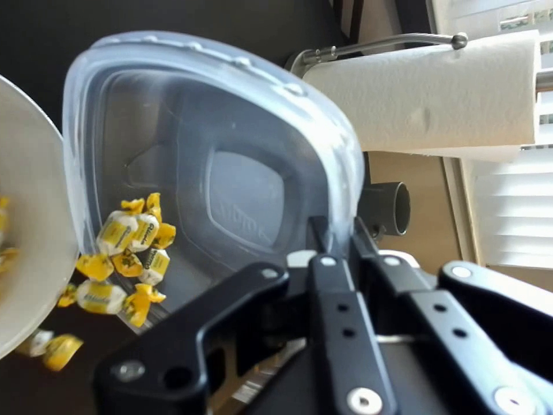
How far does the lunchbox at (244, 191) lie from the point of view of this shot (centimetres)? It's about 22.2 centimetres away.
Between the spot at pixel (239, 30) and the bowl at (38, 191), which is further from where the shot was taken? The more distant is the spot at pixel (239, 30).
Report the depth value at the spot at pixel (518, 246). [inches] Around 45.4 inches.
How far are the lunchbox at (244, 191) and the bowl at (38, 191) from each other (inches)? Somewhere around 5.6 inches.
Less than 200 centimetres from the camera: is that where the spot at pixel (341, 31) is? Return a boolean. true
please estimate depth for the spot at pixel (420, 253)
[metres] Roughly 1.289 metres.
